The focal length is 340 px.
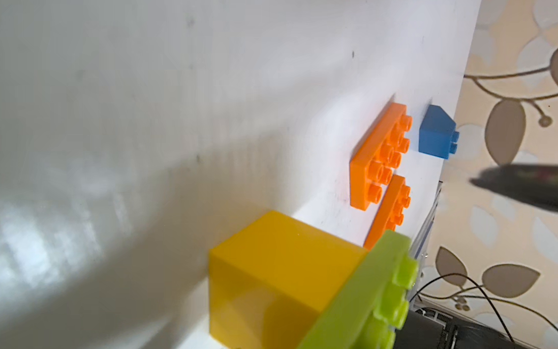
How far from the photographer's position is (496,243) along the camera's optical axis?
1.941 feet

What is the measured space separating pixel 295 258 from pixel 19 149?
0.224 feet

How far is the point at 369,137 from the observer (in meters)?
0.189

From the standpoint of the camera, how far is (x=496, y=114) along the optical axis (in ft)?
1.710

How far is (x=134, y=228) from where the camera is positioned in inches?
3.03

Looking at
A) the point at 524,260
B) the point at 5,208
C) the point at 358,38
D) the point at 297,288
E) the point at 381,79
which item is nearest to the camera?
the point at 5,208

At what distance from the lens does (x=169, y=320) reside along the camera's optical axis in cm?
9.4

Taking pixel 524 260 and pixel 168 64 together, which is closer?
pixel 168 64

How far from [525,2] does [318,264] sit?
1.819ft

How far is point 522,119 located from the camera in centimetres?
50.3

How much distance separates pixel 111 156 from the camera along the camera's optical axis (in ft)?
0.223

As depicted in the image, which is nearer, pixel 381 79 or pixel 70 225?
pixel 70 225

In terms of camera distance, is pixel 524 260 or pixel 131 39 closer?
pixel 131 39

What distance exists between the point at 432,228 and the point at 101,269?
68.0cm

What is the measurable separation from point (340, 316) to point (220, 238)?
41 millimetres

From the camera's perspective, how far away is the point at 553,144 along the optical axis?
490 mm

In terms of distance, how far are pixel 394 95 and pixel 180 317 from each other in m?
0.173

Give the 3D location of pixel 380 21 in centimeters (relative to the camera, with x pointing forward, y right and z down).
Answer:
(15.7, 4.8, -6.7)

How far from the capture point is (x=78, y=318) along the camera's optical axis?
7.2 centimetres

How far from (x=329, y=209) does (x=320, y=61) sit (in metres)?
0.073

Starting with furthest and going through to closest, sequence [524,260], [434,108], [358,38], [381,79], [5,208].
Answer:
[524,260] → [434,108] → [381,79] → [358,38] → [5,208]

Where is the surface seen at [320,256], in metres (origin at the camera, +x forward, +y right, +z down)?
(0.101, 0.013, 0.023)

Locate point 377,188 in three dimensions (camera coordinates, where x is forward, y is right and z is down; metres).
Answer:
(0.188, 0.057, 0.008)
